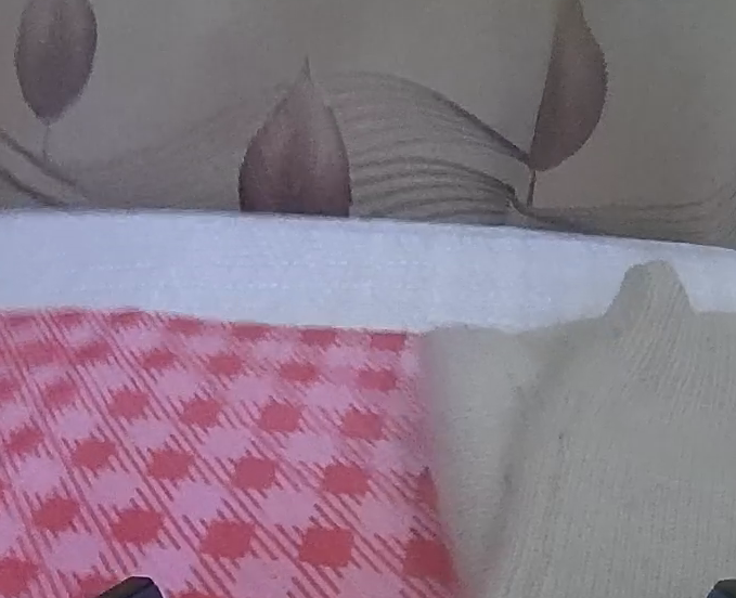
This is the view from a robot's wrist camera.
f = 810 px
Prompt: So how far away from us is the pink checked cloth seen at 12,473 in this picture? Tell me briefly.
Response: Close to 0.227 m.

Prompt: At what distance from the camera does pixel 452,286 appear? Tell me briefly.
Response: 0.326 m, roughly.

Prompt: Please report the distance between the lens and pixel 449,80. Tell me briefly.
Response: About 0.366 m.

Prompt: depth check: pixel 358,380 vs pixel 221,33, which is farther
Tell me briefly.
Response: pixel 221,33

